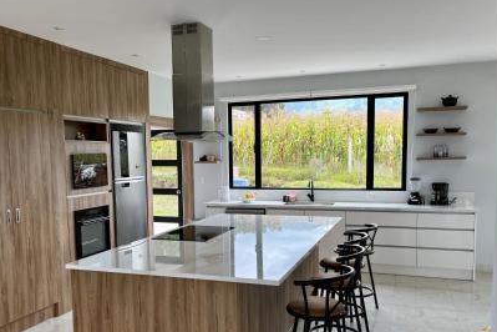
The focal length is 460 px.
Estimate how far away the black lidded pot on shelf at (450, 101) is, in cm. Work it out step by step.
Edge pixels: (440, 100), (458, 100)
True size ≈ 22.9 cm
Apparent size = 458 - 440 = 18 px
Distance = focal length * true size / apparent size = 460 * 22.9 / 18 = 585.2 cm
